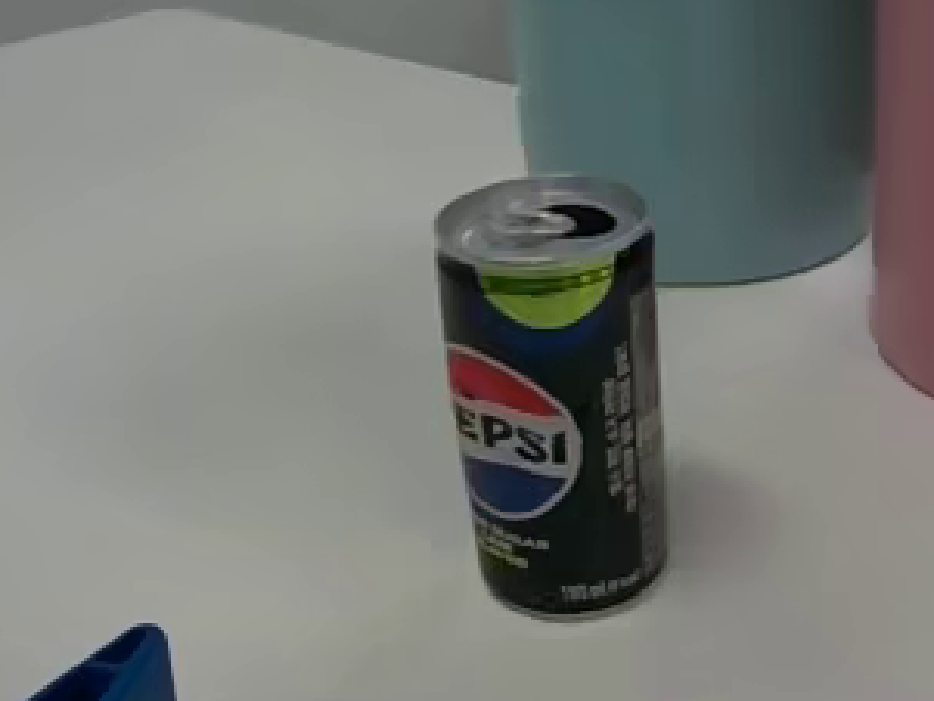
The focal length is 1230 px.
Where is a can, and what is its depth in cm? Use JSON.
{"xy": [550, 317], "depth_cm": 27.4}
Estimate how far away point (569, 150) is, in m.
0.477
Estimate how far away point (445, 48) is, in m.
1.838
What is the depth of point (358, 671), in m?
0.302
